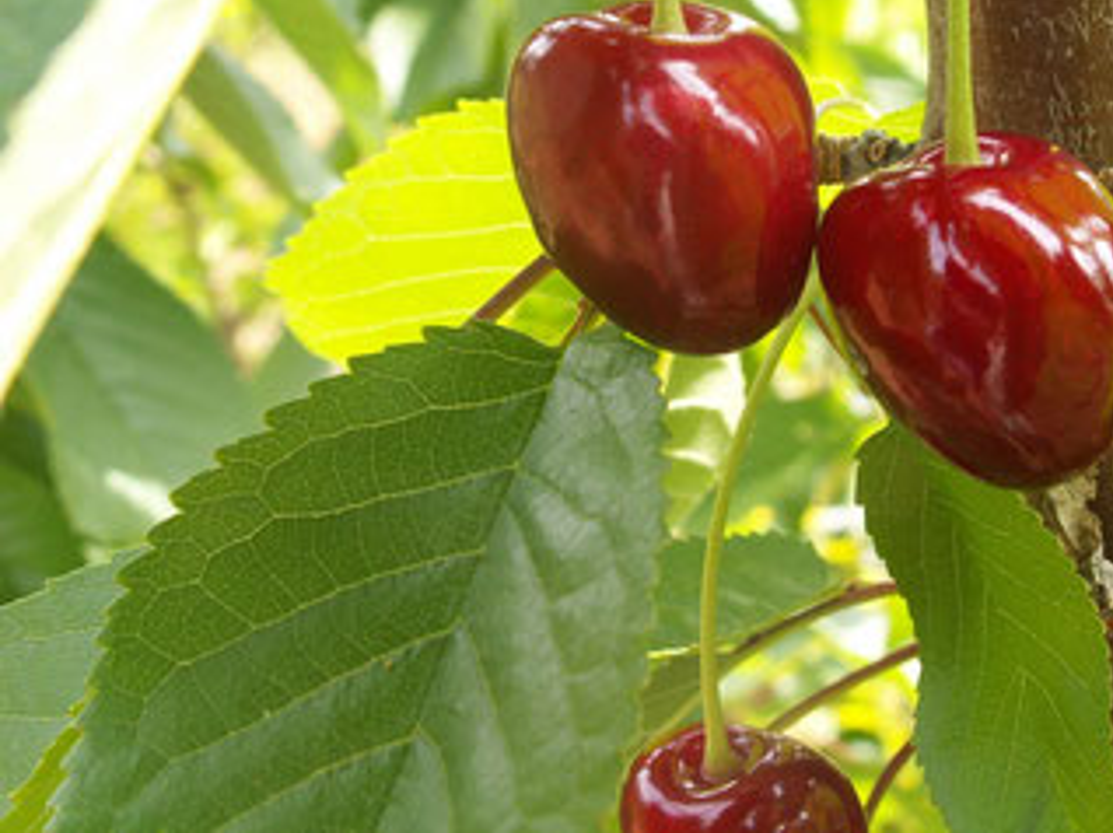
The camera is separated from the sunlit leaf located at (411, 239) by 29.2 centimeters.
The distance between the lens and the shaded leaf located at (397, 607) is 23.7 centimeters.
